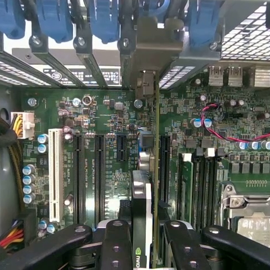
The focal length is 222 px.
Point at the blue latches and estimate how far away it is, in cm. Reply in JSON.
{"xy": [54, 19], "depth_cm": 8.6}
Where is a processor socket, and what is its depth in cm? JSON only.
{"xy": [256, 219], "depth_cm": 21.8}
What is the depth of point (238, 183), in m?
0.220
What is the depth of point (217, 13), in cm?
8.8
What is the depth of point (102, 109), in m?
0.211
